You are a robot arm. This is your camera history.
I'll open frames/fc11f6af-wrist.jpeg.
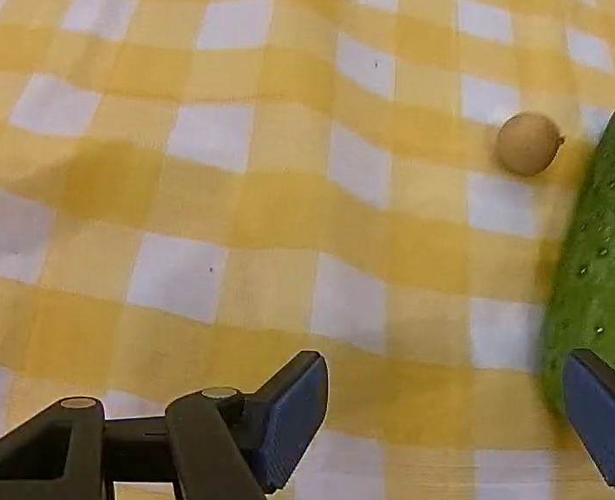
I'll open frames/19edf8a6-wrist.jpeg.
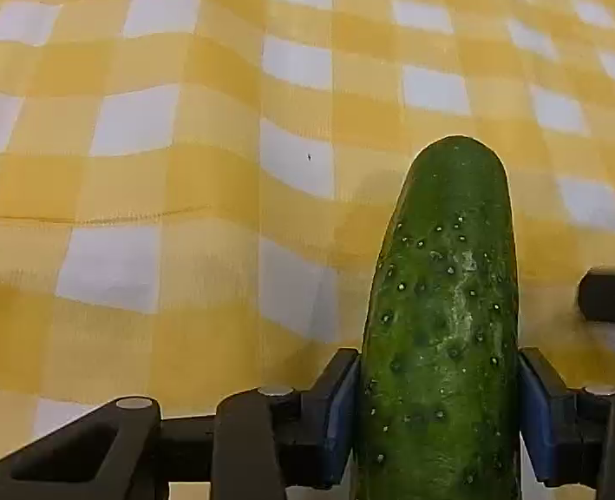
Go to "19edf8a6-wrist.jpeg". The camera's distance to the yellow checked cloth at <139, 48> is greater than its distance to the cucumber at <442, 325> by 10 cm.
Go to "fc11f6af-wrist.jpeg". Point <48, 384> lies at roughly 19 cm from the camera.
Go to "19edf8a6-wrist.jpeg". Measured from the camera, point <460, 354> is 13 cm away.
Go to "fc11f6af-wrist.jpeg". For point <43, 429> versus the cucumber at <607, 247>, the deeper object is the cucumber at <607, 247>.
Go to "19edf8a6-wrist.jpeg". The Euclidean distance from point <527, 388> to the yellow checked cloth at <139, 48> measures 19 cm.
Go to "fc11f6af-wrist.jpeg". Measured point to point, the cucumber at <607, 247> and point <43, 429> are 19 cm apart.
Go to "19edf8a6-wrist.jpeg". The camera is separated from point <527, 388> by 12 cm.
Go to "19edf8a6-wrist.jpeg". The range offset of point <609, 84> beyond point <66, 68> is 8 cm.
